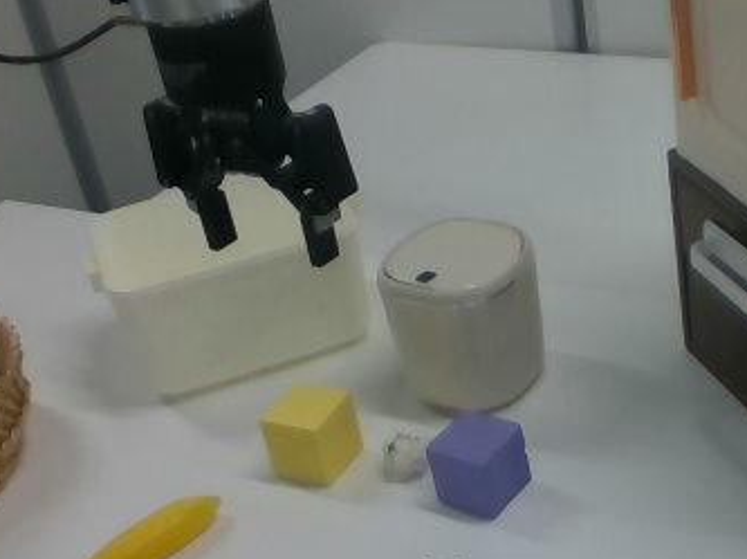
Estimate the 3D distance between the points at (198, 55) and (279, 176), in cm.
8.7
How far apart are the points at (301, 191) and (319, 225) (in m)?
0.03
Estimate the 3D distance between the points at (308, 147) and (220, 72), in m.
0.07
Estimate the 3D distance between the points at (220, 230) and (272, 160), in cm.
9.3
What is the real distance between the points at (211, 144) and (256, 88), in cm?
5.7
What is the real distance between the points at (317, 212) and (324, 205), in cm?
1.6
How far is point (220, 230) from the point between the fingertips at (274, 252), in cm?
4.5
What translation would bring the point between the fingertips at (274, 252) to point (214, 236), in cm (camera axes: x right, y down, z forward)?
-4.3, -1.1, 1.1
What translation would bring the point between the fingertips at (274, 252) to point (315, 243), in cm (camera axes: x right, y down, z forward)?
3.4, -0.3, -4.1
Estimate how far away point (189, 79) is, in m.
0.81
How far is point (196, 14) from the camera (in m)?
0.79
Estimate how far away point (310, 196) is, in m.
0.85
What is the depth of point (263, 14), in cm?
82.0
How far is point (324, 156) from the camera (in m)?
0.83
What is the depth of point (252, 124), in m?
0.84
